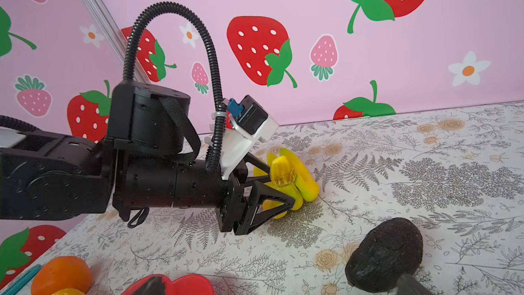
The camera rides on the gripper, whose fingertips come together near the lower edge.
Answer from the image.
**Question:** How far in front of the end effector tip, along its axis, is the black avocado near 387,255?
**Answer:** 11.1 cm.

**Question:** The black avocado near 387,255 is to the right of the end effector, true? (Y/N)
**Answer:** Y.

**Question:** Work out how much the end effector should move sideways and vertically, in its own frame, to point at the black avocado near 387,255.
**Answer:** Right 10.6 cm / down 10.2 cm.

